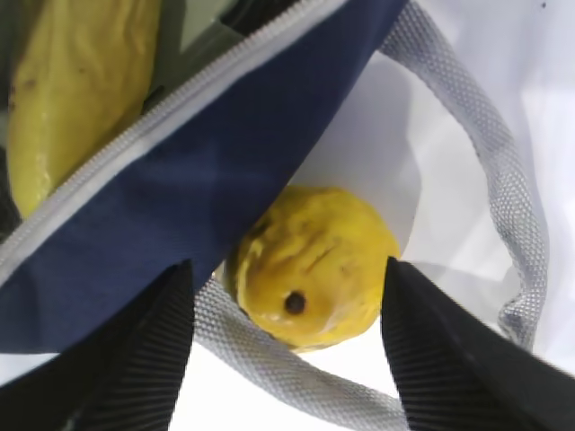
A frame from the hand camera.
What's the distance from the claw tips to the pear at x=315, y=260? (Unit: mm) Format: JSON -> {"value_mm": 23}
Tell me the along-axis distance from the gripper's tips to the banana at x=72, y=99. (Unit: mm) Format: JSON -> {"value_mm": 34}
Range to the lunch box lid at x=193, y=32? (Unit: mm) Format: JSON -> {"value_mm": 160}
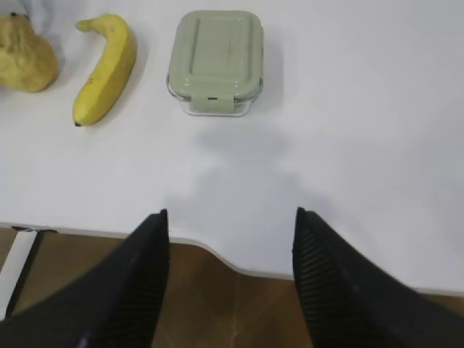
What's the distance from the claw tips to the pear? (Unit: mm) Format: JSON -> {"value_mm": 406}
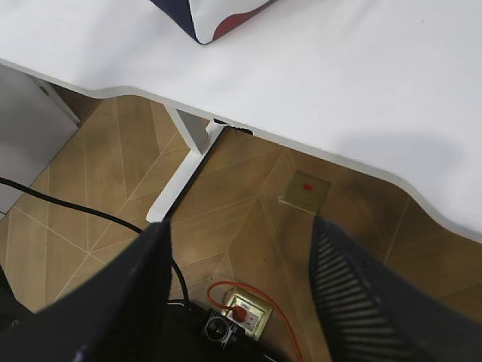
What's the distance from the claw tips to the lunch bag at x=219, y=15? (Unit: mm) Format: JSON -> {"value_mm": 363}
